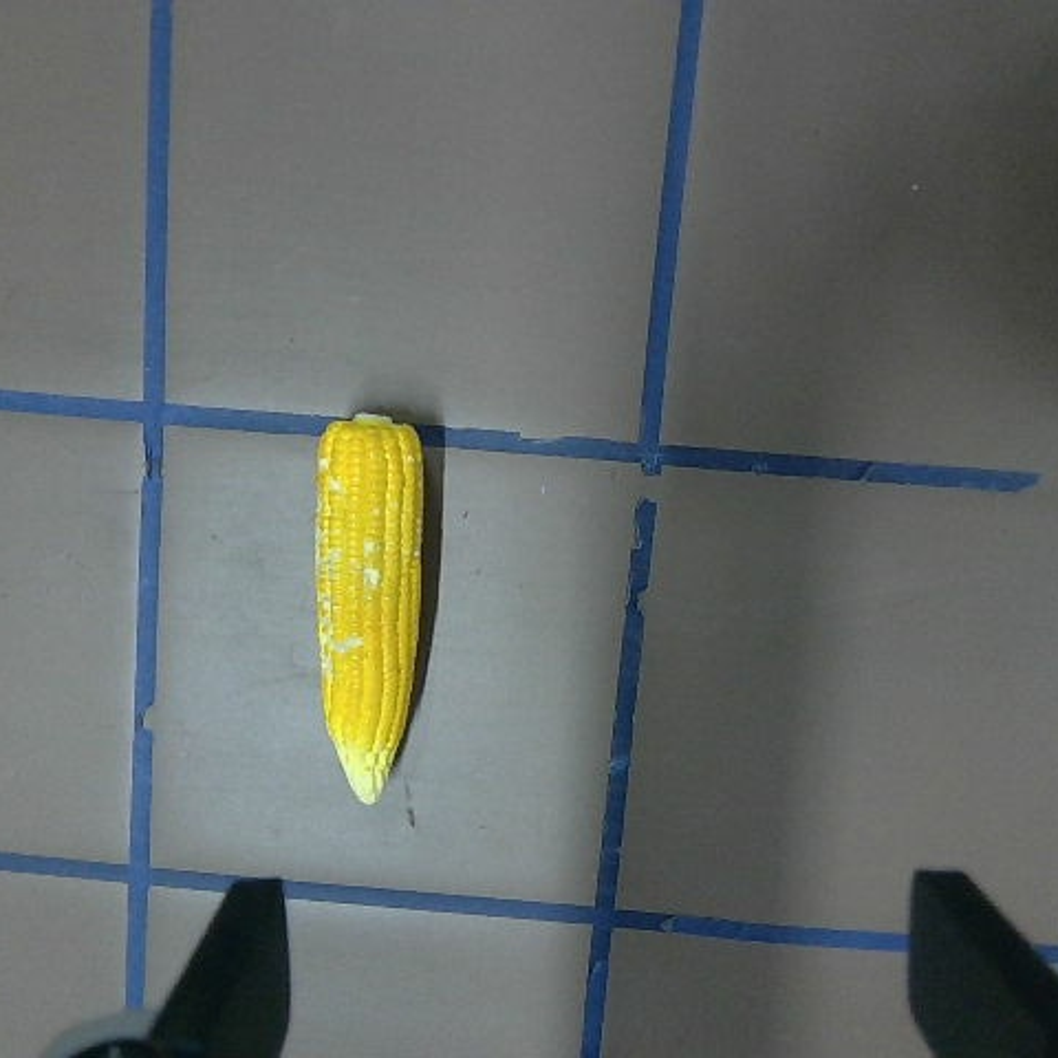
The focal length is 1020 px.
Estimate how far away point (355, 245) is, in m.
0.474
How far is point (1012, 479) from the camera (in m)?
0.481
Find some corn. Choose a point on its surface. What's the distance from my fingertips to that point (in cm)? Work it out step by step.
Where the fingertips would meet: at (589, 898), depth ≈ 16.0 cm
Corn: at (369, 457), depth ≈ 46.2 cm
Forward = object depth - fingertip depth = 46.2 - 16.0 = 30.2 cm
Right of the fingertips ≈ -7.8 cm
Down from the fingertips ≈ -9.0 cm
Distance = √(forward² + right² + down²) = √(30.2² + (-7.8)² + (-9.0)²) = 32.5 cm
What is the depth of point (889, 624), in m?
0.495
